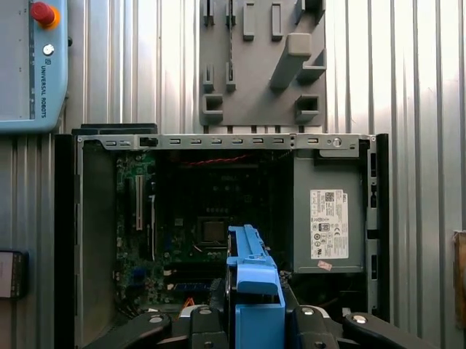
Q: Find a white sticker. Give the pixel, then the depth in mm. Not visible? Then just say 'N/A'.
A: column 328, row 217, 322 millimetres
